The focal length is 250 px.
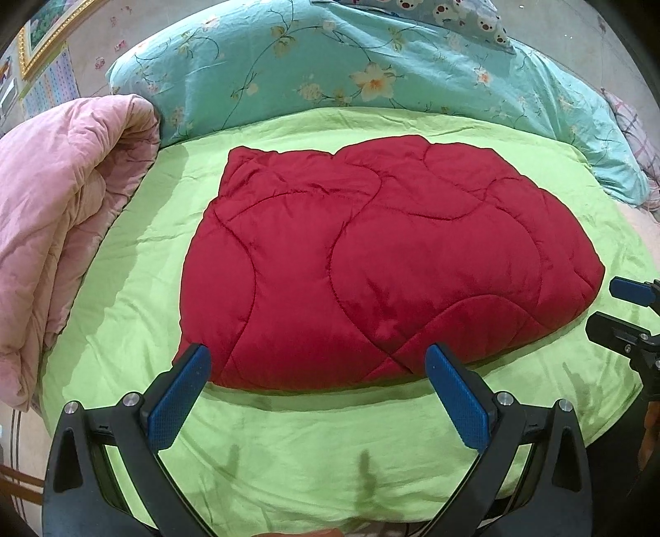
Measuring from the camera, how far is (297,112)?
52.8 centimetres

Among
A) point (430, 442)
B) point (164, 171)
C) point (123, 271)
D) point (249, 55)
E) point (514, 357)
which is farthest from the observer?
point (164, 171)

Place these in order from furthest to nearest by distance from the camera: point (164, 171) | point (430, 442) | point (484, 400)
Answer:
point (164, 171), point (430, 442), point (484, 400)

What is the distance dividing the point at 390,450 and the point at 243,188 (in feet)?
0.998

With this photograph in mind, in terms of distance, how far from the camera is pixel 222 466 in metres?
0.164

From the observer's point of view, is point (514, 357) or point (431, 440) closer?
point (431, 440)

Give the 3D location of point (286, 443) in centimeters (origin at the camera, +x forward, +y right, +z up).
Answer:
(18.5, -3.0, -15.1)

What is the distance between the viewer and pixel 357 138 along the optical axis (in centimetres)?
50.2

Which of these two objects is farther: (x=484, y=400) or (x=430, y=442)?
(x=430, y=442)

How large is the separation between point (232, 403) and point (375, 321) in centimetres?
15.4

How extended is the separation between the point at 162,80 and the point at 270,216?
568 mm

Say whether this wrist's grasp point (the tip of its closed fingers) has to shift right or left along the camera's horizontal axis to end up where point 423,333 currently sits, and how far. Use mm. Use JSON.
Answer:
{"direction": "right", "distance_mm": 74}

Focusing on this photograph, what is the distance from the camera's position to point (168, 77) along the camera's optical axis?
0.405m

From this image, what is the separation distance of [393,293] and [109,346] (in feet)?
1.147

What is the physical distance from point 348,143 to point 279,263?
0.404 meters

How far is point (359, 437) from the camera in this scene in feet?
0.604

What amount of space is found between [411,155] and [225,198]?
0.782 ft

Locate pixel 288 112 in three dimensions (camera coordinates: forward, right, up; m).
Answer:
(0.532, -0.077, 0.379)

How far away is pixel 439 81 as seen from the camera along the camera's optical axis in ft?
1.470

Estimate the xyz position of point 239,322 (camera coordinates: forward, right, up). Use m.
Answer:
(0.181, -0.060, -0.039)

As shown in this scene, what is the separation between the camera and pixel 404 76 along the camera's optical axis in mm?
448

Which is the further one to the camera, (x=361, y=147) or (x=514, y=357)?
(x=361, y=147)

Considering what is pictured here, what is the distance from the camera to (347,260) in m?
0.187

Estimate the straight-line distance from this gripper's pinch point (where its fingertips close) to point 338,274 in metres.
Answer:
0.063

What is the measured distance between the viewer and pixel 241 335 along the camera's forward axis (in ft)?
0.583

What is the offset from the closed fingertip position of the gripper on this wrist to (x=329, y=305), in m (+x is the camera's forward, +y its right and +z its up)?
(0.046, 0.007, 0.010)

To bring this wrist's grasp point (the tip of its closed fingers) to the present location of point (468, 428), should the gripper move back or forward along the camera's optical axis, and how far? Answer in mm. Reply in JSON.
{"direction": "back", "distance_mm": 69}
